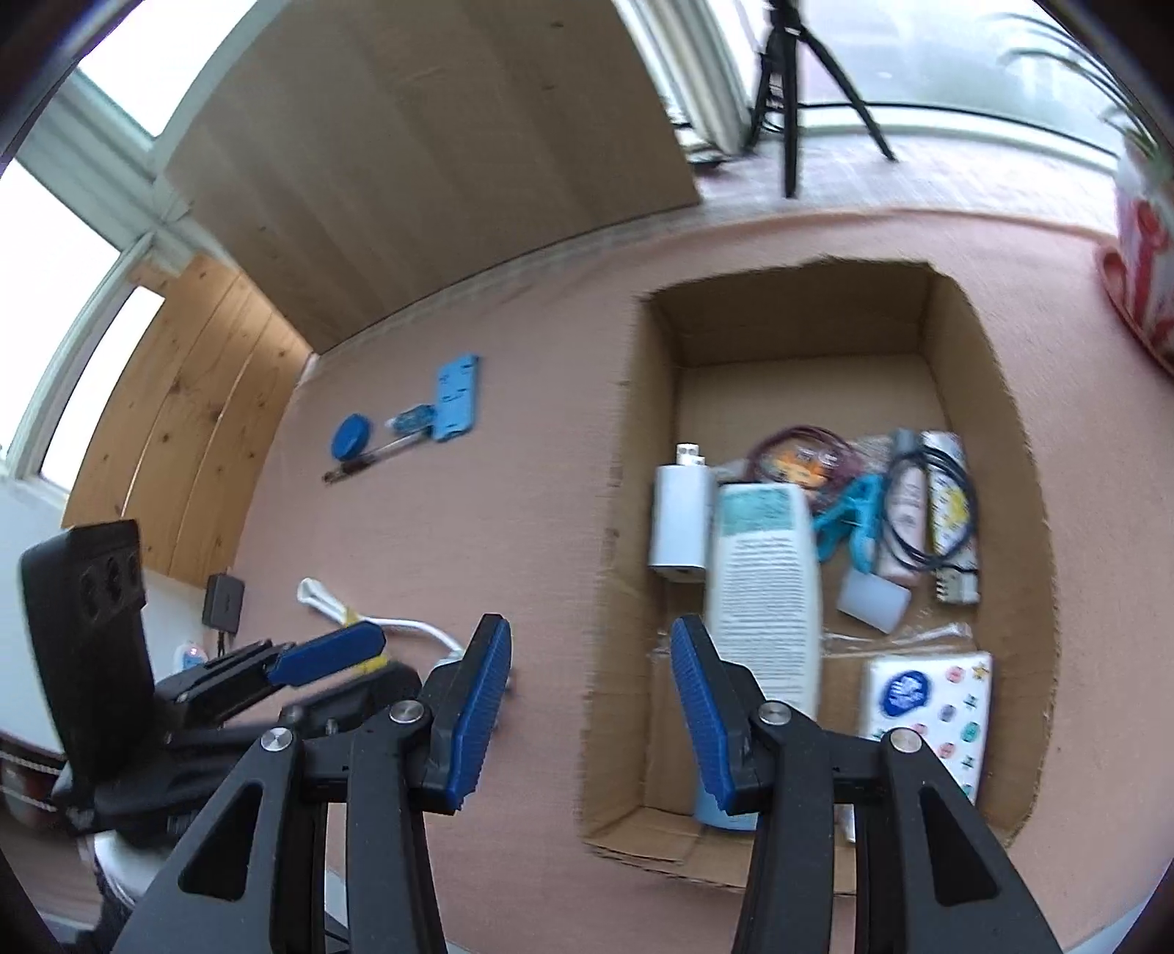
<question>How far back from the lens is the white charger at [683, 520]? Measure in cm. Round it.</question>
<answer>Depth: 19cm.</answer>
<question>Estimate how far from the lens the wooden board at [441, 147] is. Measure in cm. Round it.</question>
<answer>I'd estimate 31cm.</answer>
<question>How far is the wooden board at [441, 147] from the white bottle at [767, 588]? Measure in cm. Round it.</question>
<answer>Somewhere around 45cm.</answer>
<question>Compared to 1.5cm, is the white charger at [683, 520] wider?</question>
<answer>Yep.</answer>
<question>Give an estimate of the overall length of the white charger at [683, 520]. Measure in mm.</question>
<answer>I'd say 64mm.</answer>
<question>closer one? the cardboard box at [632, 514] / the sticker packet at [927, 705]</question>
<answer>The sticker packet is closest.</answer>
